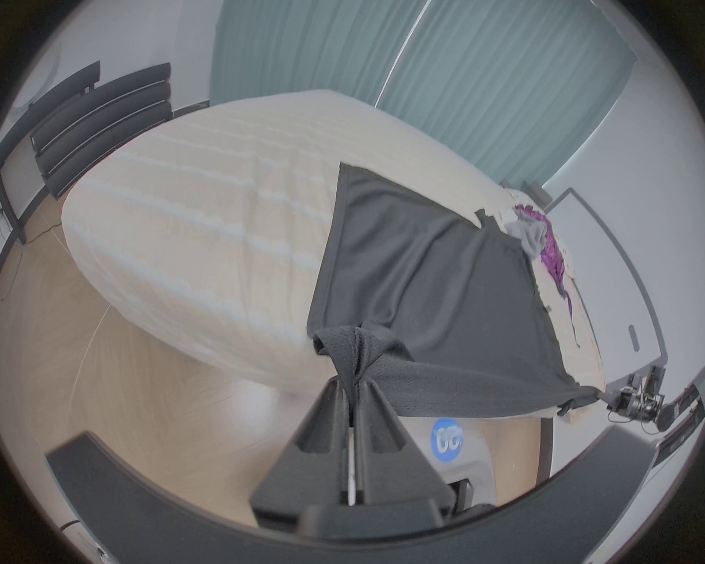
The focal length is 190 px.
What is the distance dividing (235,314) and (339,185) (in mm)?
237

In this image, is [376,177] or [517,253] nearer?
[376,177]

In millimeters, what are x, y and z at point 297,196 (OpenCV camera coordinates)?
(-75, -116, 241)

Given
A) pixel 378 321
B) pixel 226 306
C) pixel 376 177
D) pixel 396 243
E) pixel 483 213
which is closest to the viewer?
pixel 226 306

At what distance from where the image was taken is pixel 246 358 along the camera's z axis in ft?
0.664

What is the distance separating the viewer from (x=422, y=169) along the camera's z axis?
19.67 inches

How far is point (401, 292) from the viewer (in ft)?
0.709

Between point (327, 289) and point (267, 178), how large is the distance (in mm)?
189

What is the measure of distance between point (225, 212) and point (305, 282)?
12.6 cm

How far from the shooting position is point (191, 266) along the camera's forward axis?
14.9cm

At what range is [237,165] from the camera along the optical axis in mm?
231

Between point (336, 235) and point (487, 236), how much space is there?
1.359ft

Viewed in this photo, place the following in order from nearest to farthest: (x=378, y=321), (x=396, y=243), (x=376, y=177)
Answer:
(x=378, y=321), (x=396, y=243), (x=376, y=177)

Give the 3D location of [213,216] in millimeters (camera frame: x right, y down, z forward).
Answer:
(-154, -72, 177)

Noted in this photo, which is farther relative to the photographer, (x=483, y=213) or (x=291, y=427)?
(x=483, y=213)

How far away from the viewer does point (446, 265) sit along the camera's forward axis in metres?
0.278

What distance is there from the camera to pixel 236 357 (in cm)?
21.1

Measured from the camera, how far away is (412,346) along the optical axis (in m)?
0.191

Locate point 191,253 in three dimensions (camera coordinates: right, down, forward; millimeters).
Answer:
(-158, -27, 153)

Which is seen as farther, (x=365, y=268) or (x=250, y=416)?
(x=250, y=416)

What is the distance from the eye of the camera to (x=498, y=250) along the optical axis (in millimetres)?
399

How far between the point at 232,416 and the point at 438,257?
600 mm

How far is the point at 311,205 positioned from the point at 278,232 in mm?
69
